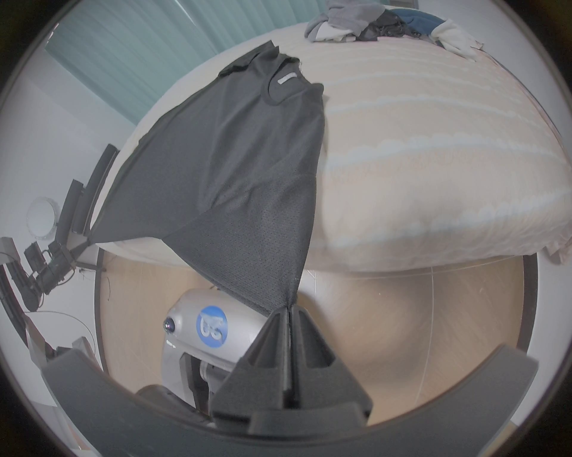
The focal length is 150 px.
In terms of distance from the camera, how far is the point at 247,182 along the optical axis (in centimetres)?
14.6

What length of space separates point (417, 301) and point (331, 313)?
0.29 metres

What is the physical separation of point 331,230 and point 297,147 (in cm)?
8.0

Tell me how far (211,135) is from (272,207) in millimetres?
163

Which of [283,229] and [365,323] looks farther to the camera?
[365,323]

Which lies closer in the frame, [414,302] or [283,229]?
[283,229]

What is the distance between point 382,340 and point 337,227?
0.51m

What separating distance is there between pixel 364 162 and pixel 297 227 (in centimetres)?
7.8

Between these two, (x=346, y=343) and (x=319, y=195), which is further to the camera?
(x=346, y=343)

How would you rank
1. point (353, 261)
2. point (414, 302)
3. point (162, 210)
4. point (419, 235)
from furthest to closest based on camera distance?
point (414, 302) → point (162, 210) → point (353, 261) → point (419, 235)

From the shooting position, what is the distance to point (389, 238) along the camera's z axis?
114 millimetres

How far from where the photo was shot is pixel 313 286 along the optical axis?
1.655ft

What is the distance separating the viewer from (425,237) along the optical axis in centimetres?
10.4

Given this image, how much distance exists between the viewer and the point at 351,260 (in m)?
0.14

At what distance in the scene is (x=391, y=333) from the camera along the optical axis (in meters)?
0.37

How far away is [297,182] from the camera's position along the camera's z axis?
0.12 metres

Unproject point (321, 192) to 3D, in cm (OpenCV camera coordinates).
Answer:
(2.9, -2.9, 12.2)

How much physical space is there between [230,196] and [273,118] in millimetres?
105

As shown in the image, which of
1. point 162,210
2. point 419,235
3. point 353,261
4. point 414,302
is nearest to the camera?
point 419,235

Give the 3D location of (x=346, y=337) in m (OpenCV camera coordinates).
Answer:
(0.196, 0.351, 0.415)

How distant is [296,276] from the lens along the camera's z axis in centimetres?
11.3

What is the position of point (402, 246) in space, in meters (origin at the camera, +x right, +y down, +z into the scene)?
(0.105, 0.017, 0.118)

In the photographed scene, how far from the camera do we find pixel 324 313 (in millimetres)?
460
